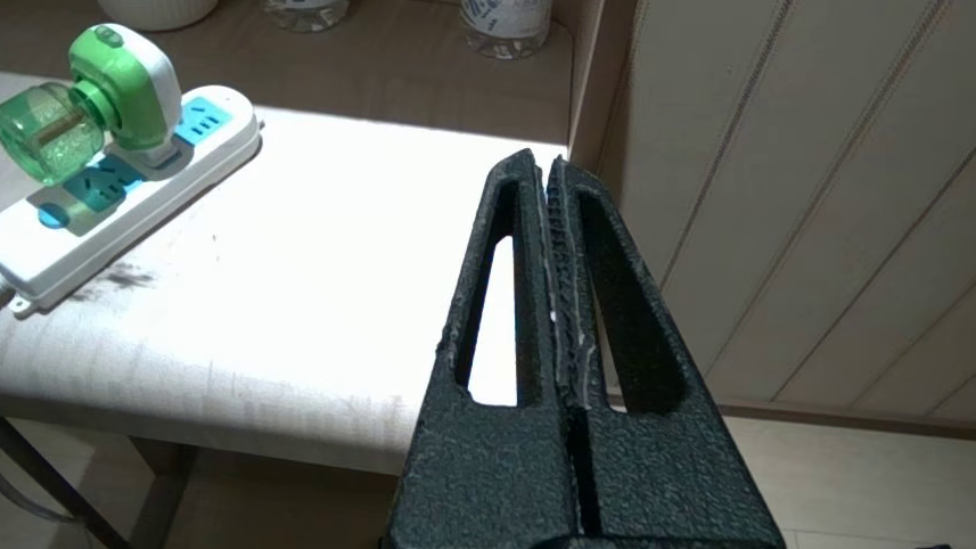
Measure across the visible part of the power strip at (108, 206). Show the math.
Real span ~ 17.5 cm
Opposite edges: (4, 274), (254, 113)
Apparent span = sqrt((254 - 4)**2 + (274 - 113)**2) = 297 px
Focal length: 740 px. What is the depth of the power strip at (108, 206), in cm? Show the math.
Depth = focal length * real span / apparent span = 740 * 17.5 / 297 = 43.6 cm
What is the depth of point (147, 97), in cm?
41.3
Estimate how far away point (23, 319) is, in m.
0.42
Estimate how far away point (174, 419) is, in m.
0.41
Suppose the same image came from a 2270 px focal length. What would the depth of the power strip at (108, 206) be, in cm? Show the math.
Depth = focal length * real span / apparent span = 2270 * 17.5 / 297 = 133.8 cm
